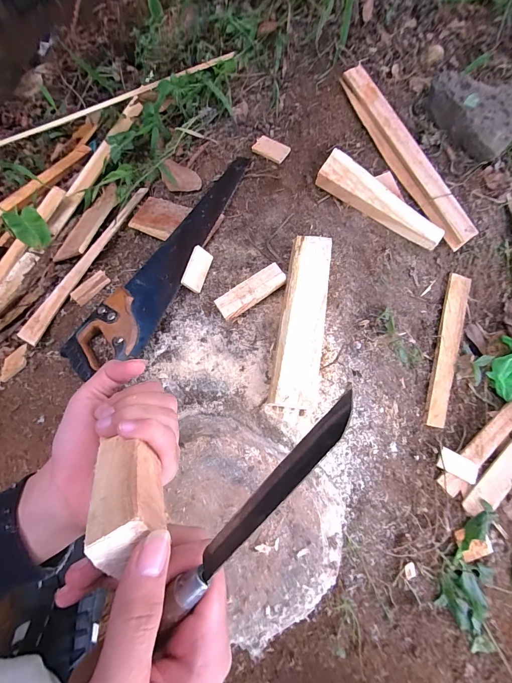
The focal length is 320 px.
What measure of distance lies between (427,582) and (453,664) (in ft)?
0.478

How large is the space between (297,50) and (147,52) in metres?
0.382

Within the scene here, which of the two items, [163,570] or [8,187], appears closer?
[163,570]

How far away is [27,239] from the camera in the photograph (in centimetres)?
75.6

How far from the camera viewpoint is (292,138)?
64.7 cm

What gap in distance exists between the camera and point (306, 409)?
0.484m

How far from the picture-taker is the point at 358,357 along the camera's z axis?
1.736ft

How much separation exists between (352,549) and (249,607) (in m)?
0.246

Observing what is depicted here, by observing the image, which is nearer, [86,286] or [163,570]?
[163,570]

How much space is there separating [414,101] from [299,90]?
0.228m

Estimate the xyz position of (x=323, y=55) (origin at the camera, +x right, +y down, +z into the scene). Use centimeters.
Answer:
(13.4, -57.2, 64.2)

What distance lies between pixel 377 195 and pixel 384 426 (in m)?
0.405

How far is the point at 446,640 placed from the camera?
1.706ft

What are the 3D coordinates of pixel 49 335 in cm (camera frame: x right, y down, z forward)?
(-36.6, -1.0, 56.9)

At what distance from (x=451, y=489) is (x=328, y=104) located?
0.759 metres

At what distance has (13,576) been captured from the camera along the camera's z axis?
22.0 centimetres

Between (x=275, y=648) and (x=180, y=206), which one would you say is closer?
(x=275, y=648)

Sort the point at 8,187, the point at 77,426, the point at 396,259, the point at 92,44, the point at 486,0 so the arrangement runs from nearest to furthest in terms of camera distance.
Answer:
the point at 77,426 < the point at 396,259 < the point at 486,0 < the point at 8,187 < the point at 92,44

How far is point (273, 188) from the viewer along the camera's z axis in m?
0.617

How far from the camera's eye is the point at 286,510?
0.312 m

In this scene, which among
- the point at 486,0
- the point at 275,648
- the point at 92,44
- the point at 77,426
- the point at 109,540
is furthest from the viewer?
the point at 92,44

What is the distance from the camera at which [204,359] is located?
1.647ft

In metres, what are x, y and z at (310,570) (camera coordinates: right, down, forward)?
(0.052, 0.217, 0.304)
